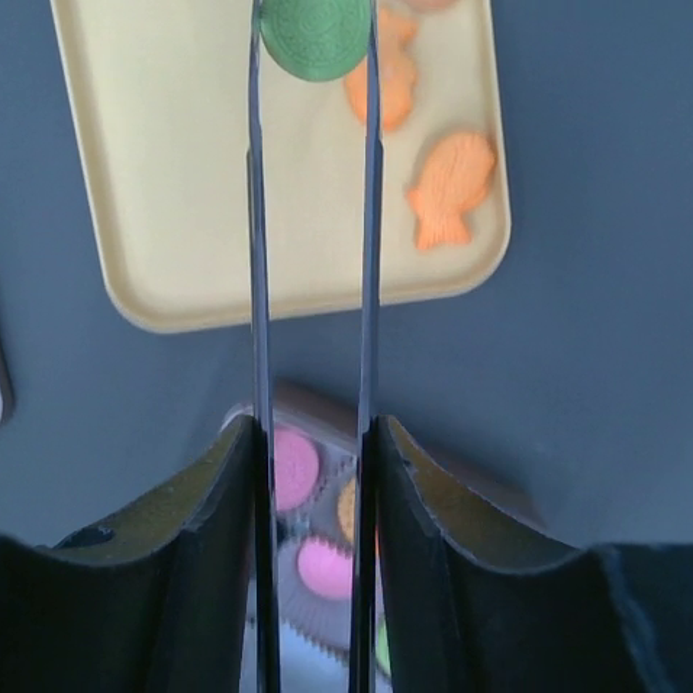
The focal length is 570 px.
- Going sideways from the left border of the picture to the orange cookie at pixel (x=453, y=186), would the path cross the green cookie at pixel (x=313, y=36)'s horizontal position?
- Yes.
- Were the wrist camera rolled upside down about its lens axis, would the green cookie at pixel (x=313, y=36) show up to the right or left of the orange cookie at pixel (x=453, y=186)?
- Right.
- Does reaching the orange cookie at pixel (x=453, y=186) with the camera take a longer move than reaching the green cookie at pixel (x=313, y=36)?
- Yes.
